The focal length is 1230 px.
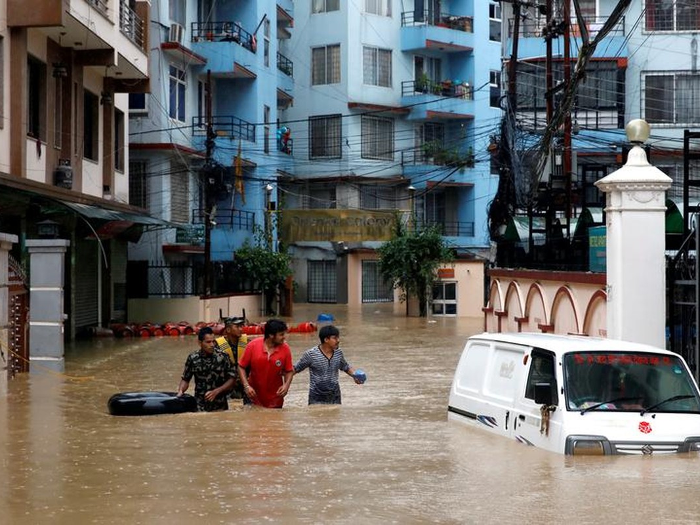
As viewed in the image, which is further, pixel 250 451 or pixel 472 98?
pixel 472 98

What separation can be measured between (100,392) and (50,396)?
177 centimetres

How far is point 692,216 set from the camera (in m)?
18.2

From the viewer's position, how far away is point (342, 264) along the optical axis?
57750 mm

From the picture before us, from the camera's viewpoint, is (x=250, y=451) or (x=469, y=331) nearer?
(x=250, y=451)

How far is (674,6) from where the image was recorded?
142 ft

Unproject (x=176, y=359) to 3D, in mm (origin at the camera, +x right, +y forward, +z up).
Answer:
(-3944, 28017, -2210)

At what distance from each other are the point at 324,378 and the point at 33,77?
16.0 meters

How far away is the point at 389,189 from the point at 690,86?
1786 centimetres

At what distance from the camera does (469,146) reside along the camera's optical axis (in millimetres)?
58717

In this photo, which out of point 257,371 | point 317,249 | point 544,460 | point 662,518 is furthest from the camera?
point 317,249

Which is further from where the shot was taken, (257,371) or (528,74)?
(528,74)

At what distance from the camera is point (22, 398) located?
17.3 meters

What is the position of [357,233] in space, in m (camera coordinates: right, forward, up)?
(0.32, 54.56, 1.26)

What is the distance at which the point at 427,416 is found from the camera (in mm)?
16218

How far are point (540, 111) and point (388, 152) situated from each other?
12.9m

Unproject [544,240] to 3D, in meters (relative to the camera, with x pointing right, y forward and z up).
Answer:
(5.49, 34.81, 0.62)

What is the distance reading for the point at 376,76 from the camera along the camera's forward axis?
58031mm

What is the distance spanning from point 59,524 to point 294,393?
37.2 ft

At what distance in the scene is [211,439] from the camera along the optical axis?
514 inches

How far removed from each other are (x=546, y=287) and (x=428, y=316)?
869 inches

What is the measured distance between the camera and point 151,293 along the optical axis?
136 feet

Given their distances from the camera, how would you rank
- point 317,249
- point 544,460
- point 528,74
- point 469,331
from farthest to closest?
point 317,249, point 528,74, point 469,331, point 544,460
